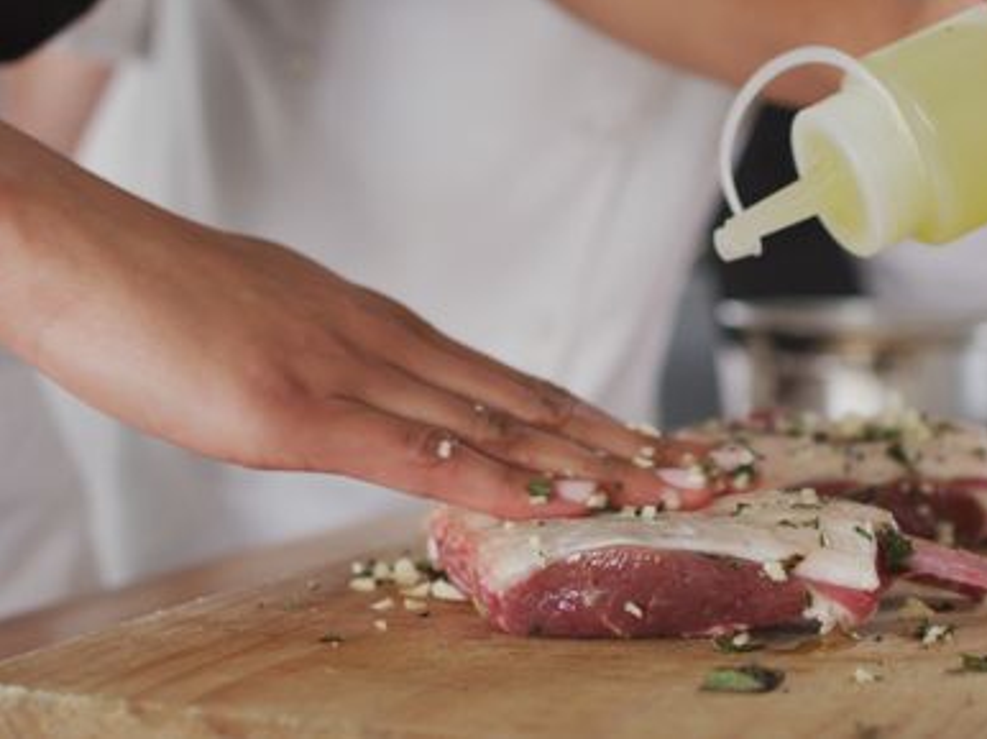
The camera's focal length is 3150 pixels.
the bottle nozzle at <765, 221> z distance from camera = 83.7 cm.
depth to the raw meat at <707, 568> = 83.7 cm.
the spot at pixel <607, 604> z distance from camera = 83.7 cm.
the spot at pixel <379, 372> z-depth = 86.5 cm.
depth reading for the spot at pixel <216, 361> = 82.6 cm.
